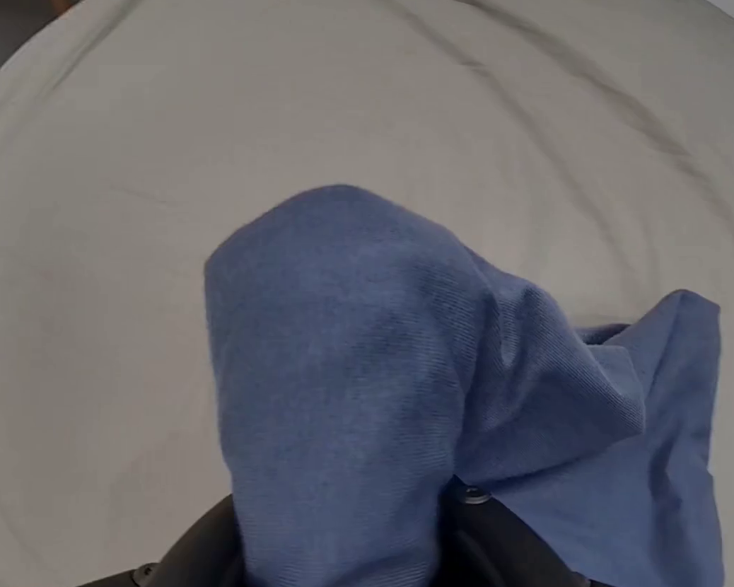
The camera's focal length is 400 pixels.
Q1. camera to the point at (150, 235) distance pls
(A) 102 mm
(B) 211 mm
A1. B

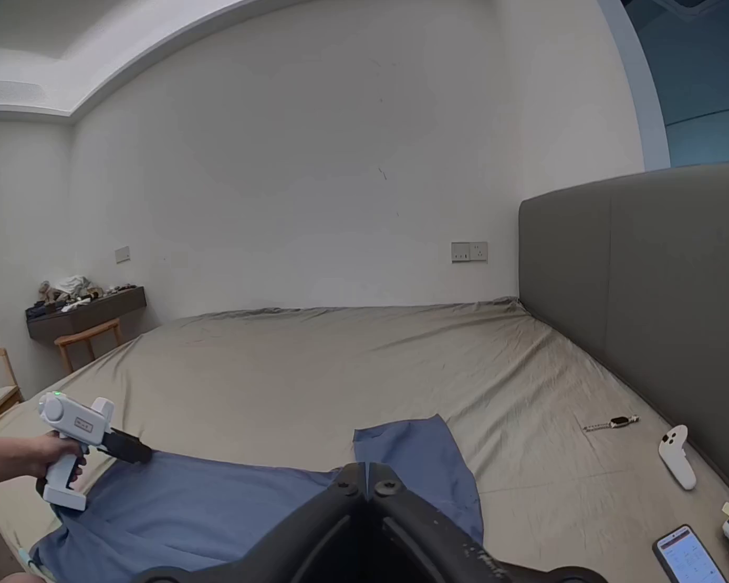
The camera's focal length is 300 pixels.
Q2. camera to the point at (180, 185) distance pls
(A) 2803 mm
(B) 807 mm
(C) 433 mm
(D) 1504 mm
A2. D

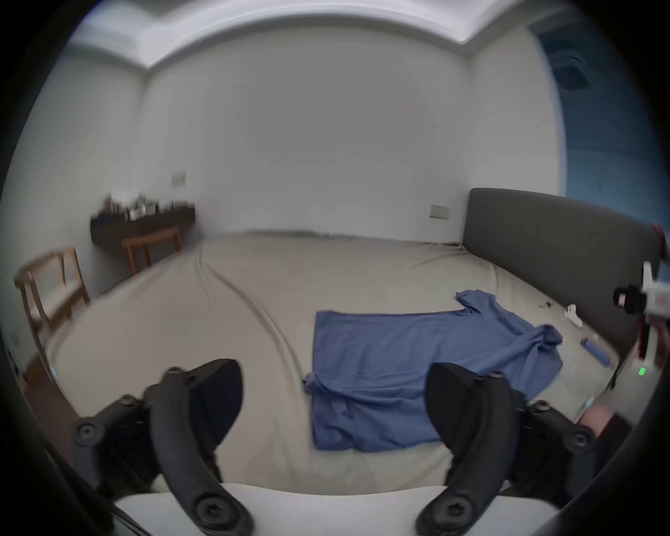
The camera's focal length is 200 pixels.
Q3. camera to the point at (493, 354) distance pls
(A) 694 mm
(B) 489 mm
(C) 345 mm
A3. C

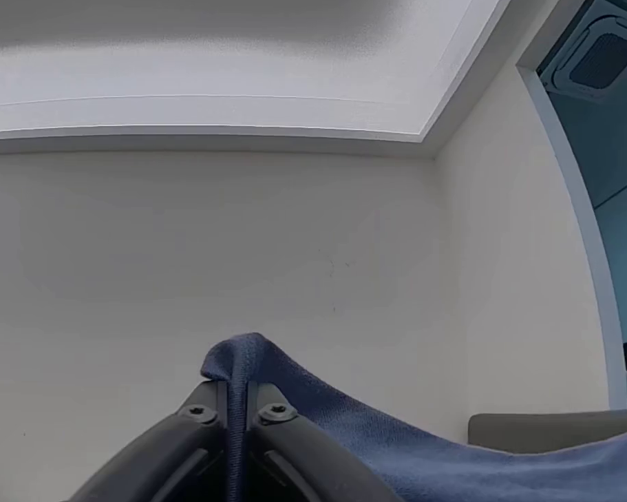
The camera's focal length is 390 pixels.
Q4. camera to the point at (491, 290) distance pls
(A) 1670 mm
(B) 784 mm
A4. A

